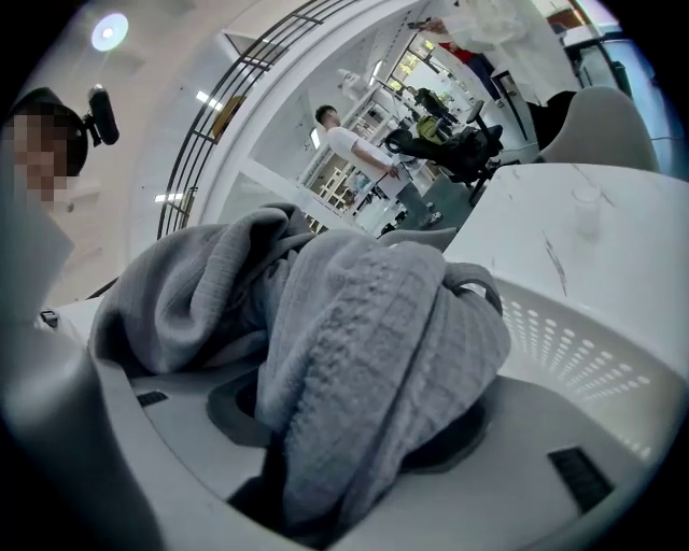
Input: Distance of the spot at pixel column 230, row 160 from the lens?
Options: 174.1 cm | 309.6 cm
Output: 174.1 cm
